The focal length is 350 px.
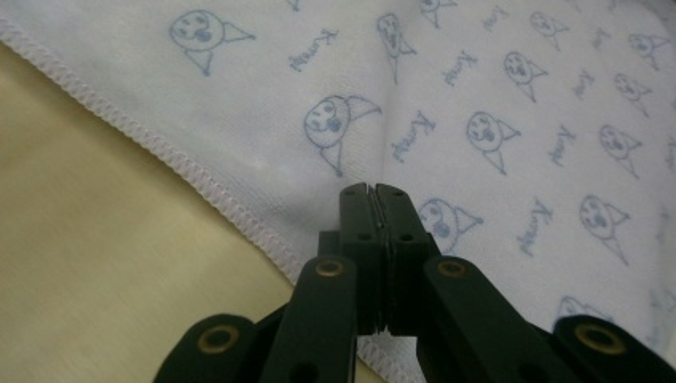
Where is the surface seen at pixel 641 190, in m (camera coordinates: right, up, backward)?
(0.163, 0.001, -0.185)

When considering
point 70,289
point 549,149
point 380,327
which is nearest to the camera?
point 380,327

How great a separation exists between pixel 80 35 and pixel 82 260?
0.075 meters

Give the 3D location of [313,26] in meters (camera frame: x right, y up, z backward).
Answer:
(-0.011, 0.076, -0.158)

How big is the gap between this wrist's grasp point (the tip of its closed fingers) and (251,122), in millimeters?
51

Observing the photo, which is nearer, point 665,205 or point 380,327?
point 380,327

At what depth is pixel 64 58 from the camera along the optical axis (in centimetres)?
10.8

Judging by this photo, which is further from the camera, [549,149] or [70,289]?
[549,149]

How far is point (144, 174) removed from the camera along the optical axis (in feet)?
0.392

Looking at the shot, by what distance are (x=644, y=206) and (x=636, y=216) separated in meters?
0.010

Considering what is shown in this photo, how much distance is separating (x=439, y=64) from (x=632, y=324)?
0.479 feet

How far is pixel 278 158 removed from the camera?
11.5cm

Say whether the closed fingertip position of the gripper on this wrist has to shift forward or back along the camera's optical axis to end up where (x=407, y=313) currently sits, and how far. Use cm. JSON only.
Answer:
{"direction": "back", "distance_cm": 3.5}

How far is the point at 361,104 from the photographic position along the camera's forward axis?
5.35 inches

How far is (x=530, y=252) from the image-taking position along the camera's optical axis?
14.7 centimetres

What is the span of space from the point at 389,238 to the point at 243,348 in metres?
0.042

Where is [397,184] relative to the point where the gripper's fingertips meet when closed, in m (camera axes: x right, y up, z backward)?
(0.014, 0.010, -0.025)

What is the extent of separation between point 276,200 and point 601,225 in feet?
0.521

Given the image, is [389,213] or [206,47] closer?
[389,213]

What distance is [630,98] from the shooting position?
0.698 feet

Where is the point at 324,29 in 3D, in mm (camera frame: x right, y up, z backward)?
(-6, 74, -158)

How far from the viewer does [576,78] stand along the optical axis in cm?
20.2

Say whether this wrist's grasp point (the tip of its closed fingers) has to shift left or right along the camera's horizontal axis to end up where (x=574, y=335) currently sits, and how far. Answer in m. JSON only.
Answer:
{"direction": "right", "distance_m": 0.028}

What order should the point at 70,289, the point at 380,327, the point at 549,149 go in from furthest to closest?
the point at 549,149
the point at 70,289
the point at 380,327

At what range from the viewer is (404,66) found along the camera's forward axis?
0.555 feet

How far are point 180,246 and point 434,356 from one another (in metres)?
0.082

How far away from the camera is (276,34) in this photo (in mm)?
147
